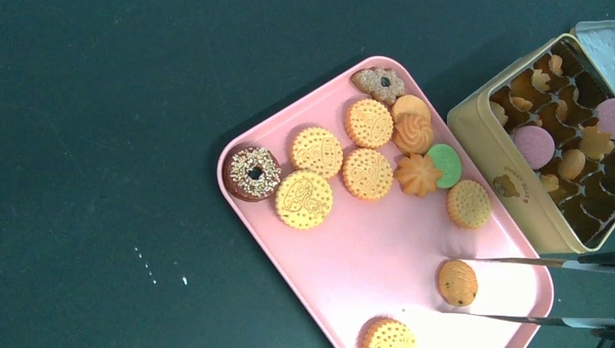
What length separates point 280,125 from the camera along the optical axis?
0.320 m

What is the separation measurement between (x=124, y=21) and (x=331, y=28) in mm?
186

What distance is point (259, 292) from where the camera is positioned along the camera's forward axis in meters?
0.287

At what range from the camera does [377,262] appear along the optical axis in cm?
32.2

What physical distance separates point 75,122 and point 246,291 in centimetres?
17.8

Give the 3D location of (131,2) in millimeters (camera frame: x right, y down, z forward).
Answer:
(-146, -143, 305)

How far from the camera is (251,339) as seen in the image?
0.909 feet

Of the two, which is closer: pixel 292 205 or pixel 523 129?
pixel 292 205

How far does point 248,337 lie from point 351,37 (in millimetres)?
289

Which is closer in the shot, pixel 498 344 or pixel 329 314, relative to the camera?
pixel 329 314

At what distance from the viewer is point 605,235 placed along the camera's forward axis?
1.137 feet

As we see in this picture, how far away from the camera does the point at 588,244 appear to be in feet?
1.150

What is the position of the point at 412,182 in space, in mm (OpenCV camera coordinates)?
(96, 8, 339)

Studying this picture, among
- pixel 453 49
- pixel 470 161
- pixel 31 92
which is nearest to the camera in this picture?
pixel 31 92

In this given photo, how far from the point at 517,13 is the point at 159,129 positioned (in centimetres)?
46.1

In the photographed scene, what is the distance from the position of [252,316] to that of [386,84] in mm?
241

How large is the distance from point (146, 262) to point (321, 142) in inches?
6.47

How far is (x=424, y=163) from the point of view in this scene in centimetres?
34.5

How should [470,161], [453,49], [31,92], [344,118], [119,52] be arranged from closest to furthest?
[31,92] < [119,52] < [344,118] < [470,161] < [453,49]

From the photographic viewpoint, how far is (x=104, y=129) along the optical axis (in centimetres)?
27.6

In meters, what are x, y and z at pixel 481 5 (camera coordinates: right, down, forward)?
(0.215, -0.208, 0.450)

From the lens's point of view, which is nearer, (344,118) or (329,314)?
(329,314)

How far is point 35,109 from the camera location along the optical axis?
0.264m
